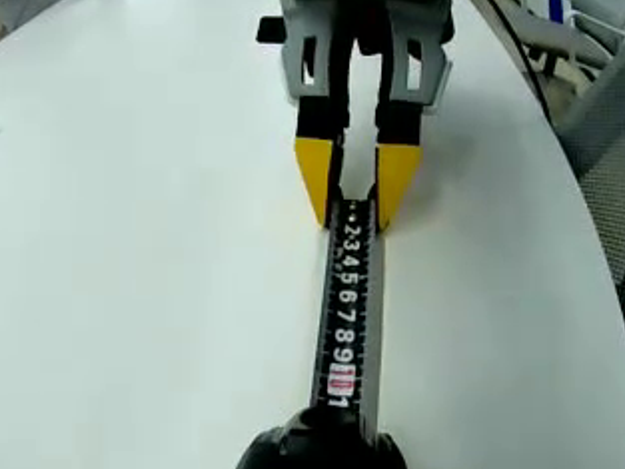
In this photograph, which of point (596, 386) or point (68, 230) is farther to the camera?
point (68, 230)

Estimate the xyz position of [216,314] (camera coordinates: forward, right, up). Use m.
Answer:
(0.203, -0.048, -0.038)

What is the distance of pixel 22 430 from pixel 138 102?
30.8 centimetres

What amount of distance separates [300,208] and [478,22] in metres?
0.415

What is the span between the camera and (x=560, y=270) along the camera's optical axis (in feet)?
0.691

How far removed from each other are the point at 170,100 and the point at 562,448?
1.287 ft

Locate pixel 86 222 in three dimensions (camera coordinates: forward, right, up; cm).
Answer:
(26.2, -15.3, 1.5)

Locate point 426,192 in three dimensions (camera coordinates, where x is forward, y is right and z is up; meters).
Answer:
(0.254, 0.069, 0.028)

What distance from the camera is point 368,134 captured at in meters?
0.297

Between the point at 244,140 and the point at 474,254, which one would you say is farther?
the point at 244,140

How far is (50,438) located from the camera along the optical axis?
0.161 metres

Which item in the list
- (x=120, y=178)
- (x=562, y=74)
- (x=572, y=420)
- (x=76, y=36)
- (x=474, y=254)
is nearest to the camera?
(x=572, y=420)

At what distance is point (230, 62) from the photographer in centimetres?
40.8

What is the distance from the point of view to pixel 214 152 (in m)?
0.297

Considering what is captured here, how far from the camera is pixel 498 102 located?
12.94 inches

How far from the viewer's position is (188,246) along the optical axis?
236mm

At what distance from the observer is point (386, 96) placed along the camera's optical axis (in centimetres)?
20.7

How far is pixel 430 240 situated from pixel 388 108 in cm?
7.5

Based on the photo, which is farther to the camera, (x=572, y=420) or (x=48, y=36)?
(x=48, y=36)

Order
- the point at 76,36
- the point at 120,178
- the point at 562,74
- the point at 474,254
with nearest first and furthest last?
the point at 474,254
the point at 120,178
the point at 76,36
the point at 562,74

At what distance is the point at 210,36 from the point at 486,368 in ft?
1.560

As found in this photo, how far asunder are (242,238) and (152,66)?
0.314m

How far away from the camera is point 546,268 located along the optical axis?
8.35 inches
